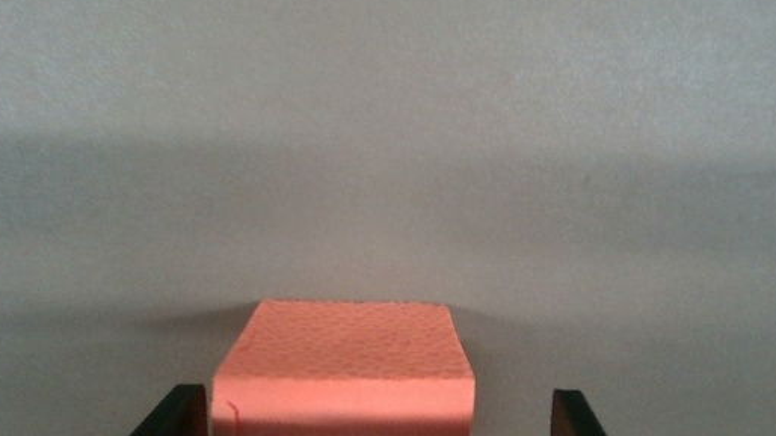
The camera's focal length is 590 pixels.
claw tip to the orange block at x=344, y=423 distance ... 1.5 in
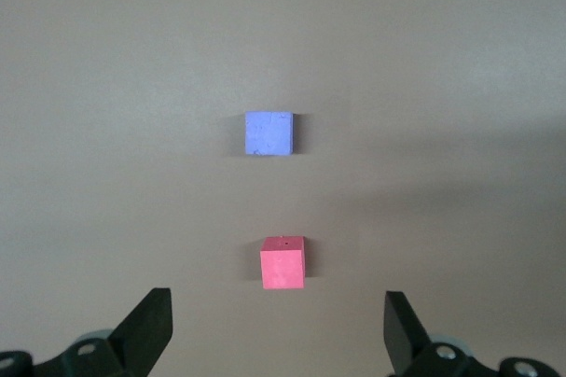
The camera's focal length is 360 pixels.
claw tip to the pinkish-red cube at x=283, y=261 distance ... 14.2 in
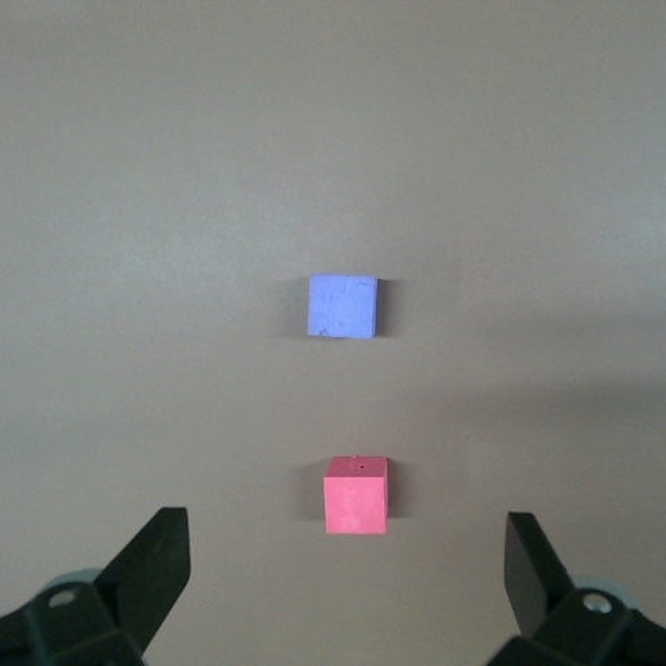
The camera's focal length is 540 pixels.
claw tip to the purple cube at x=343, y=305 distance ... 14.1 in
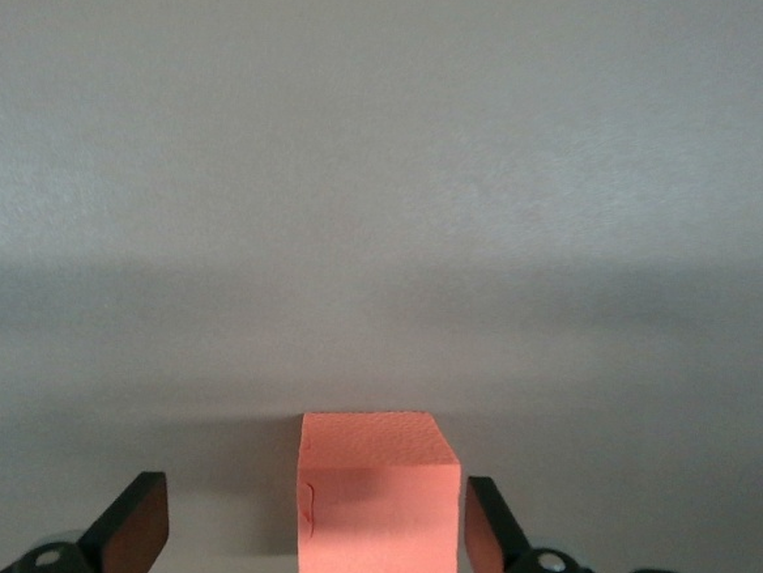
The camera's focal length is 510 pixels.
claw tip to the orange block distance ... 1.0 in
